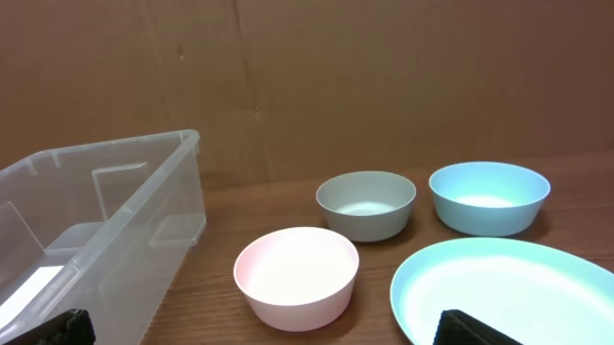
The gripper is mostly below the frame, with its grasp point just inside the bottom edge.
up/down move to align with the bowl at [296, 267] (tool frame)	down by 16.0 centimetres
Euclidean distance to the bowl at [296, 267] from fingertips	30.4 centimetres
